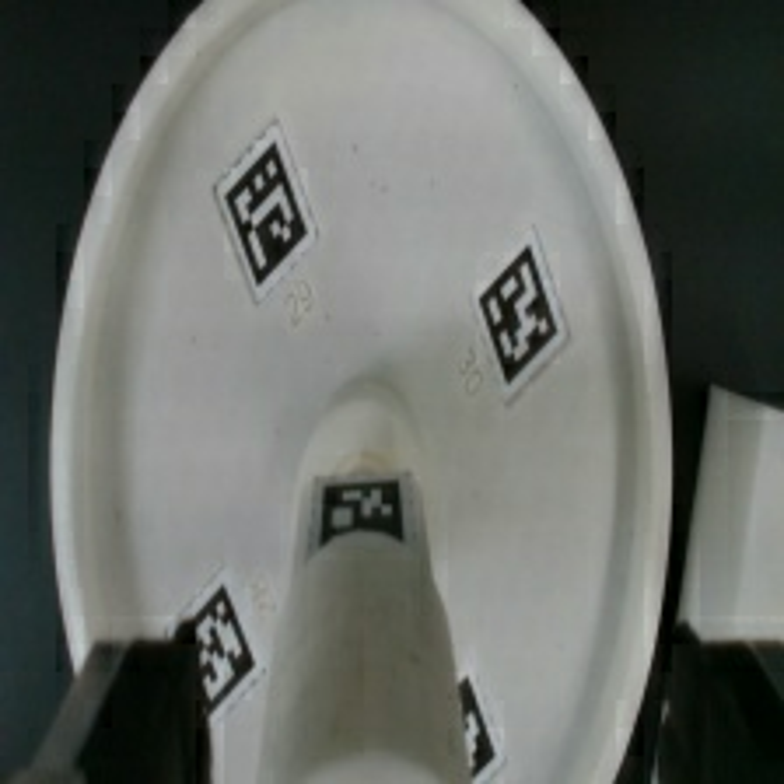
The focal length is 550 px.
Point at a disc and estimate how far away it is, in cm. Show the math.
Pixel: (299, 204)
Edge pixels: (57, 392), (666, 392)
Size in the image = 666 - 57 = 609 px
Real size ≈ 20.4 cm
Depth = focal length * real size / size in the image = 550 * 20.4 / 609 = 18.4 cm
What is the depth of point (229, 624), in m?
0.195
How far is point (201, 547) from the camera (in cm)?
19.2
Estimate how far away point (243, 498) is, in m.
0.192
